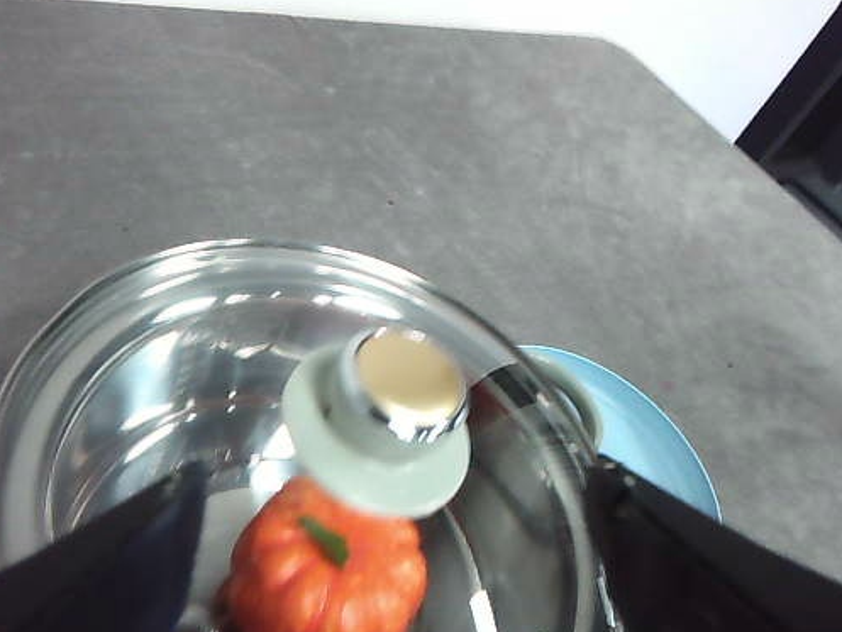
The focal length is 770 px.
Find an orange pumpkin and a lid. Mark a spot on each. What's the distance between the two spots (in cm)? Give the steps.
Orange pumpkin: at (327, 582), depth ≈ 29.8 cm
Lid: at (161, 370), depth ≈ 33.0 cm
Offset across the image ≈ 10.9 cm
Depth offset = 33.0 - 29.8 = 3.2 cm
Straight-line distance = √(offset across the image² + depth offset²) = √(10.9² + 3.2²) = 11.4 cm
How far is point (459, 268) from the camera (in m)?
0.636
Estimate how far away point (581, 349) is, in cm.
62.4
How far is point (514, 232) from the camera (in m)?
0.703
